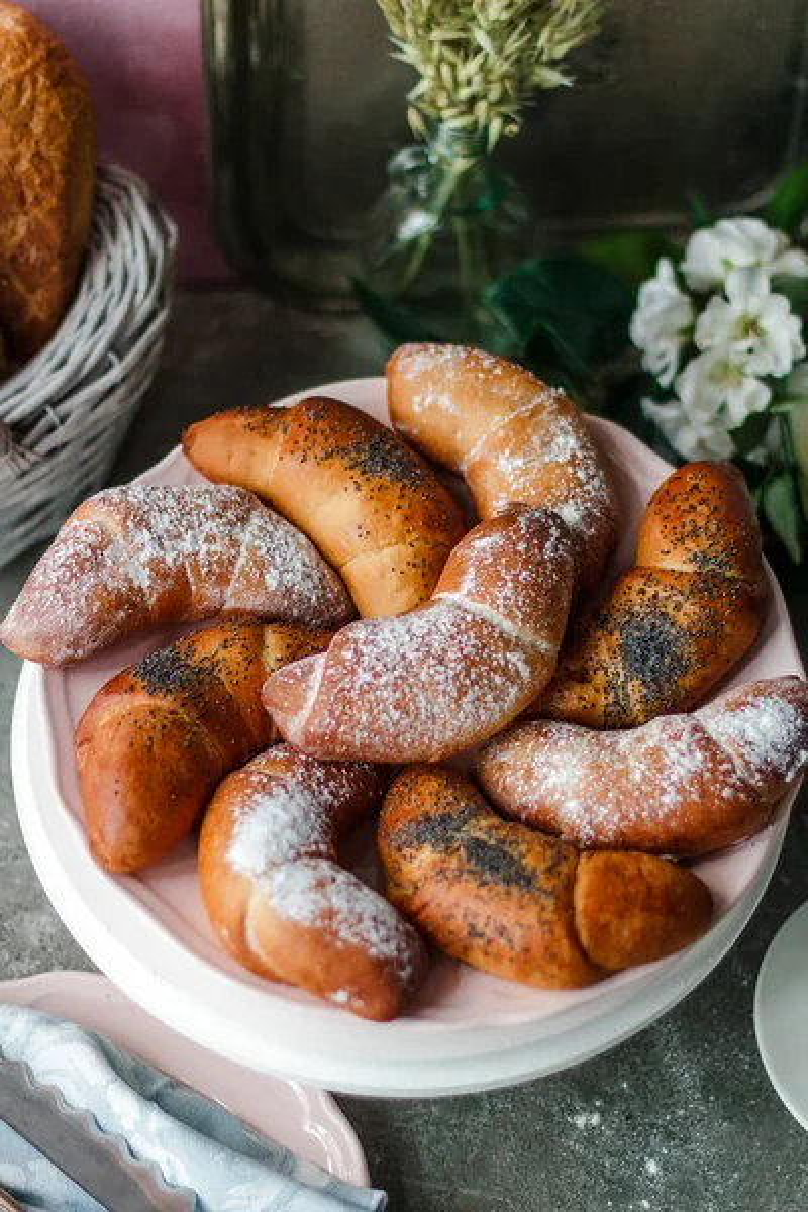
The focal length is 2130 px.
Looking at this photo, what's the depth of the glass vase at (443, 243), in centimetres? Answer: ~113 cm.
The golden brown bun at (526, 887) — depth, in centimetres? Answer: ~77 cm.
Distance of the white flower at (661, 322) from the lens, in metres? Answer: ~0.99 m.
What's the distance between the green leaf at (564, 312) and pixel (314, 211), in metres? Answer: ~0.17 m.
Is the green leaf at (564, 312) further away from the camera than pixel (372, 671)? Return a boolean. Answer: True
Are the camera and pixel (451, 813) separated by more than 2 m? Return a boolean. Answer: False
